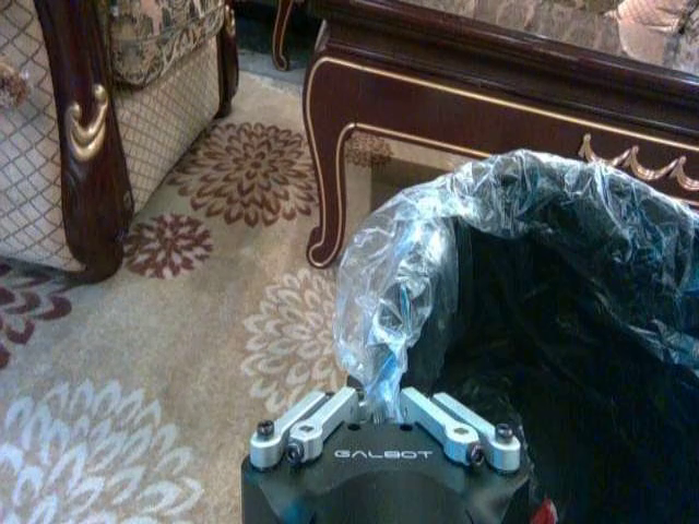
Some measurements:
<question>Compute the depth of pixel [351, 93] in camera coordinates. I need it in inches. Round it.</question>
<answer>29</answer>
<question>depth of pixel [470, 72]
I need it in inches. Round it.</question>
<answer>28</answer>
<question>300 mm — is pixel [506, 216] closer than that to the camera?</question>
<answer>Yes.</answer>
